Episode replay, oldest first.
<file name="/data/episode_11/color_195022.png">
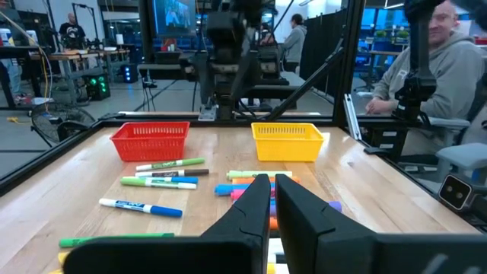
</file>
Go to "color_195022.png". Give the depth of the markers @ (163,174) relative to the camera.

466mm

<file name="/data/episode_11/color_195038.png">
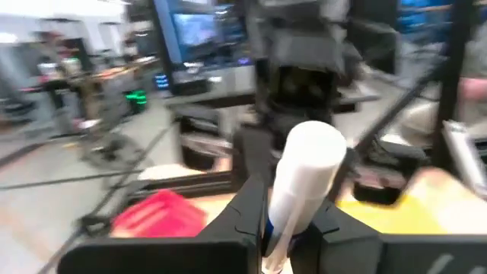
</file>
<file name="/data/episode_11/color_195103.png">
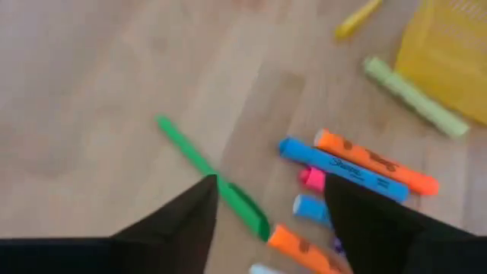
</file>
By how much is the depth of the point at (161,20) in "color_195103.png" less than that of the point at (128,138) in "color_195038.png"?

2093mm

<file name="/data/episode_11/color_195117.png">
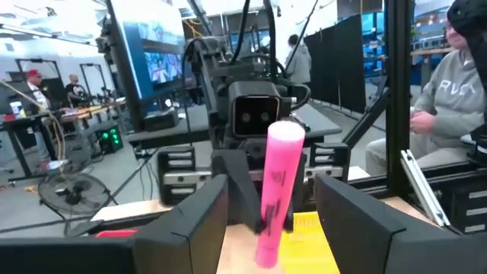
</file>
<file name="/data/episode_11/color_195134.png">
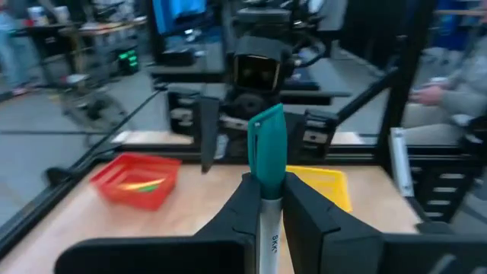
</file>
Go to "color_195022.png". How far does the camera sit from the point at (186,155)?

561mm

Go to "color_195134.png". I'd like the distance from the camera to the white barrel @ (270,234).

108mm

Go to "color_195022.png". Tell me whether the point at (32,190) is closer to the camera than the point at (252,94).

yes

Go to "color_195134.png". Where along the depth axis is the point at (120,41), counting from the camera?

4342mm

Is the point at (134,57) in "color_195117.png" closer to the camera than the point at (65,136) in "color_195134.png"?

yes

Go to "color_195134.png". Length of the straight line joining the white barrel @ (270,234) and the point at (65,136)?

3070mm

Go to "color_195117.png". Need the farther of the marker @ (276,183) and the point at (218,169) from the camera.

the point at (218,169)

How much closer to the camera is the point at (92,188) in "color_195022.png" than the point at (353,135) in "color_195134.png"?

306mm

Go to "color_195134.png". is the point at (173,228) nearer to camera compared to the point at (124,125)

yes

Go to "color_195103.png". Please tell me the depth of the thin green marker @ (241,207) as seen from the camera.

206mm

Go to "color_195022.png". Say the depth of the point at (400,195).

427mm

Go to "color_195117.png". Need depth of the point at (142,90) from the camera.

854mm

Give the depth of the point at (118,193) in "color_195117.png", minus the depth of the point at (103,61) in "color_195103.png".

2506mm

